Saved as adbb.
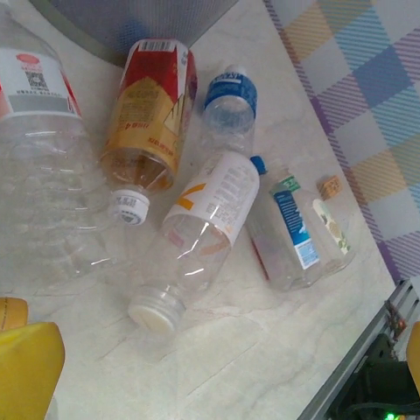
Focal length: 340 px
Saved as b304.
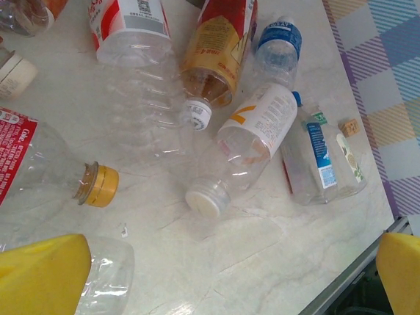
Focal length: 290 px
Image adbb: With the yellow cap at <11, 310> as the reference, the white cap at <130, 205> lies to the right in the picture.
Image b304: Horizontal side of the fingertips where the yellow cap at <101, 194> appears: left
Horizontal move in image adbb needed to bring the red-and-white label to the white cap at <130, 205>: right.
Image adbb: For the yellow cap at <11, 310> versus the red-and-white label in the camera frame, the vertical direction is down.
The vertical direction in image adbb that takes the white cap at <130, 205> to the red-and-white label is up.
